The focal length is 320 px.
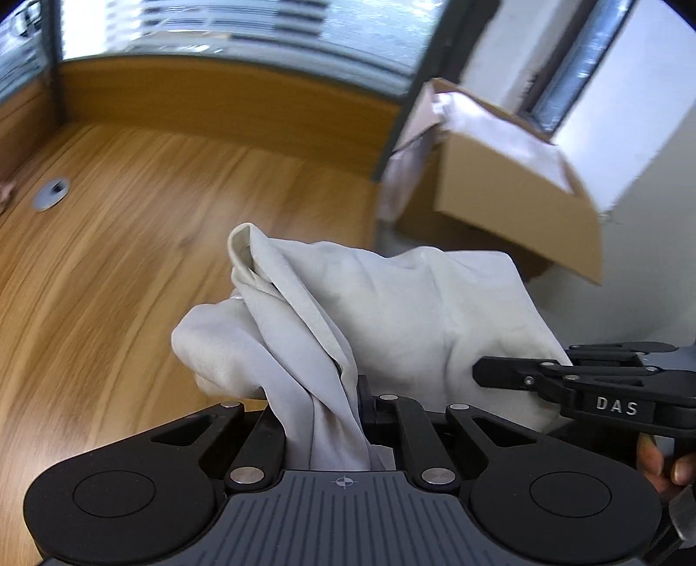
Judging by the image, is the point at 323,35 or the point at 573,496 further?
the point at 323,35

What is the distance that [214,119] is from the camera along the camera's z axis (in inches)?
14.09

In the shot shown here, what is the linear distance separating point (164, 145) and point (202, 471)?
0.452 metres

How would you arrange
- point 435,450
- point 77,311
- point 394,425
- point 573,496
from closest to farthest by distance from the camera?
point 573,496
point 435,450
point 394,425
point 77,311

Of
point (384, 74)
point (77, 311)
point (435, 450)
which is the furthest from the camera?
point (384, 74)

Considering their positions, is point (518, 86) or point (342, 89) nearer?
point (342, 89)

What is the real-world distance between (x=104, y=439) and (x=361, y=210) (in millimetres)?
363

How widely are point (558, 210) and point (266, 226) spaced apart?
15.16 inches

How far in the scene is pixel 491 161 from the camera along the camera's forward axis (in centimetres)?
35.6

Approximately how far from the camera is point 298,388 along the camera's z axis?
92 mm

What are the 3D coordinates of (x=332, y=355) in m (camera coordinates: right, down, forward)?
(-0.004, 0.018, 0.105)

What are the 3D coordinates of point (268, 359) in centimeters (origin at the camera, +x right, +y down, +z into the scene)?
(-2.4, 1.8, 9.7)

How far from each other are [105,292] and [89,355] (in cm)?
6.8

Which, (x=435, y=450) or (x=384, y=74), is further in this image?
(x=384, y=74)

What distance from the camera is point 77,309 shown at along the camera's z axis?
0.246m

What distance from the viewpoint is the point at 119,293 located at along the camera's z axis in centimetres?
26.8

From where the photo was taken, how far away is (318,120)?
350mm

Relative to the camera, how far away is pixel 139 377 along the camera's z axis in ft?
0.781

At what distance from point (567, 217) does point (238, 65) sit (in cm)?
47.7

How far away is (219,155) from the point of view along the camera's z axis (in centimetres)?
37.4

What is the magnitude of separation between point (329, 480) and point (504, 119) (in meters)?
0.667

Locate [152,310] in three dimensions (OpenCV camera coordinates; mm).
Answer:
(-183, 8, 270)

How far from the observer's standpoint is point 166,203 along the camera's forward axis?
1.053 feet
